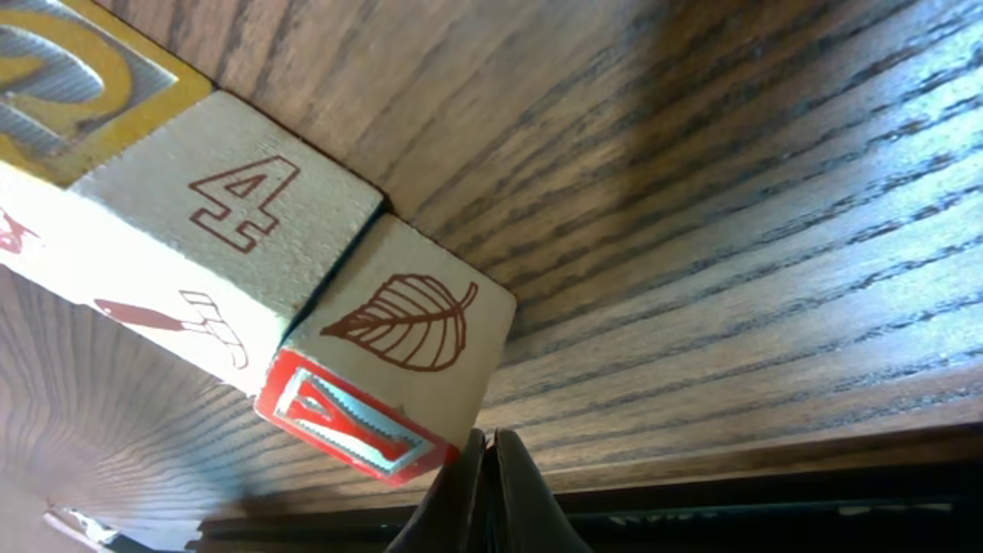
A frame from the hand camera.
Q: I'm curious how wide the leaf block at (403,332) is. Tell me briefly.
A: Looks like 28 mm.
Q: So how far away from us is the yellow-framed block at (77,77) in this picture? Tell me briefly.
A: Roughly 66 mm from the viewpoint.
